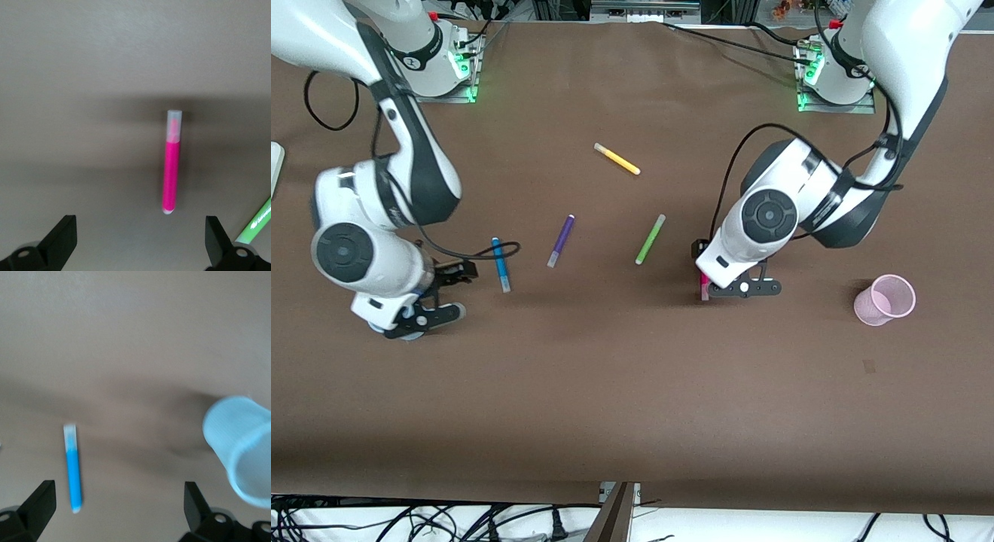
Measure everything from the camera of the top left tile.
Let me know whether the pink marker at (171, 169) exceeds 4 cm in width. no
